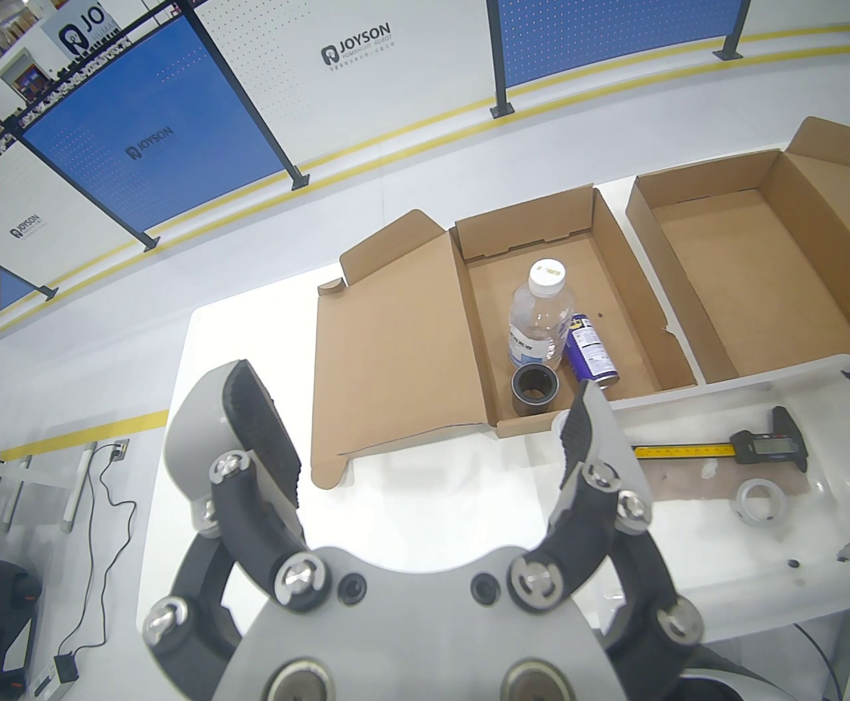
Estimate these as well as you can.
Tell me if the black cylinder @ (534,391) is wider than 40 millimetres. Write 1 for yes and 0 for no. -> 1
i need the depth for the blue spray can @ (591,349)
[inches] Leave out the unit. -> 14.7
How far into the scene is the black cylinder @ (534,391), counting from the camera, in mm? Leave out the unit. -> 372
